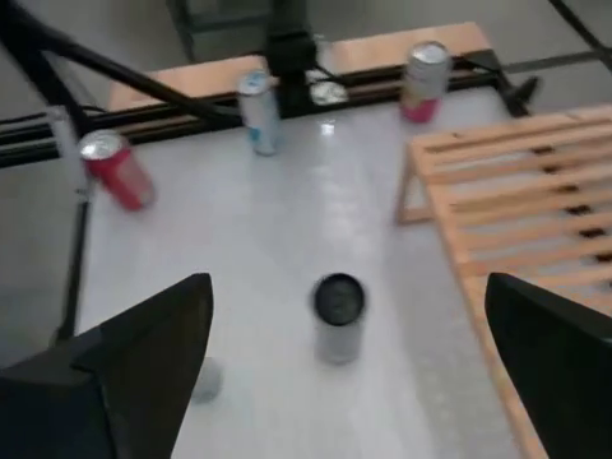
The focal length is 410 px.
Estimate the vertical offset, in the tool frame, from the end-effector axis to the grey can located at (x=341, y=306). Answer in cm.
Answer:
15.2 centimeters down
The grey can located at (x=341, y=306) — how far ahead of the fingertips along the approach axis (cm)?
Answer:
24.9 centimeters
